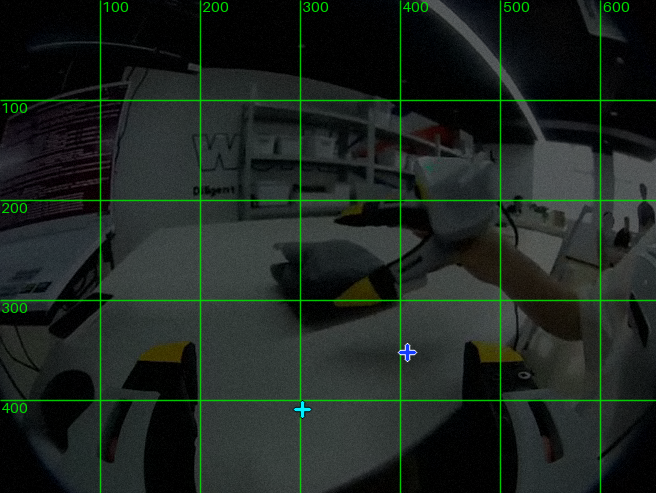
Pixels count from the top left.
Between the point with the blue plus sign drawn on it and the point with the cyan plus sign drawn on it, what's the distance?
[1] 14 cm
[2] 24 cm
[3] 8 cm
[1] 14 cm
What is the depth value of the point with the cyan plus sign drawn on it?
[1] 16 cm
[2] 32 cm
[1] 16 cm
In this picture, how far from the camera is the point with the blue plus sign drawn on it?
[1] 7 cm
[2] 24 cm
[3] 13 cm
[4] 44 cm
[2] 24 cm
